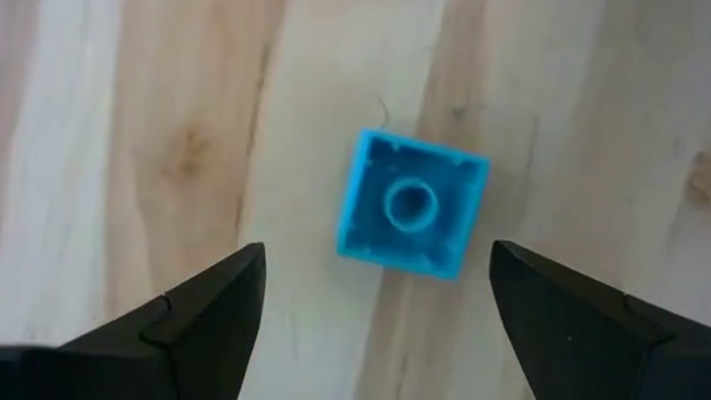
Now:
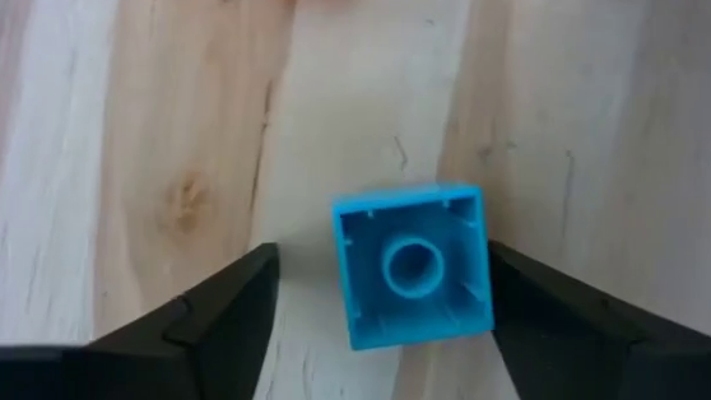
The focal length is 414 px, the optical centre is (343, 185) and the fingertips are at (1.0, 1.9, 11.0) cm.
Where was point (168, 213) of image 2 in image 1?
[173, 160]
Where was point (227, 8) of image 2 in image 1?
out of view
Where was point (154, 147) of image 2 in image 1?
[161, 99]
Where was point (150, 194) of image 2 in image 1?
[157, 142]
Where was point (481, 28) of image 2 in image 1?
[459, 7]
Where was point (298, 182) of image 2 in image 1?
[291, 135]
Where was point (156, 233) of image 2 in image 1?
[161, 179]
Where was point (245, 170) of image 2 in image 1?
[243, 122]
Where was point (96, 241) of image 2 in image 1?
[107, 183]
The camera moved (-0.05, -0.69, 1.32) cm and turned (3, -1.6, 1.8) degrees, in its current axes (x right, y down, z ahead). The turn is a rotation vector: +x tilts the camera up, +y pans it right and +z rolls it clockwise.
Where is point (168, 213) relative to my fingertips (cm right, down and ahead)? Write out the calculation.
Match in image 1: (173, 160)
Lens distortion: small
With the camera's turn undone = (173, 160) rotated by (-3, 1.6, -1.8) degrees = (186, 187)
Shift in y = 187 - 213 = -26 px
Pixels from centre = 187 - 185 = 2 px
Depth = (focal length * move down - pixels from centre * move ahead) / shift = (414 * (-0.69) - 2 * 1.32) / (-26) = (-285.66 - 2.64) / (-26) = -288.3 / (-26) = 11.1 cm
Right of the camera = (x - centre x) * depth / focal length = (168 - 343) * 11.1 / 414 = -4.7 cm
Down from the camera = (y - centre y) * depth / focal length = (213 - 185) * 11.1 / 414 = 0.8 cm
Offset = (right, down, depth) - fingertips = (-4.7, 0.8, 11.1) - (1.0, 1.9, 11.0) = (-5.7, -1.1, 0.1) cm
Would closing now pinch that exact spot? no
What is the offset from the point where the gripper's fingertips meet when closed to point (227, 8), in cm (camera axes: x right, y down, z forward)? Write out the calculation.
Match in image 1: out of view, so can't triangulate
Depth: about 10.1 cm
Right of the camera = (x - centre x) * depth / focal length = (227 - 343) * 10.1 / 414 = -2.8 cm
Down from the camera = (y - centre y) * depth / focal length = (8 - 185) * 10.1 / 414 = -4.3 cm
Offset = (right, down, depth) - fingertips = (-2.8, -4.3, 10.1) - (1.0, 1.9, 11.0) = (-3.8, -6.2, -0.9) cm
Would closing now pinch that exact spot? no
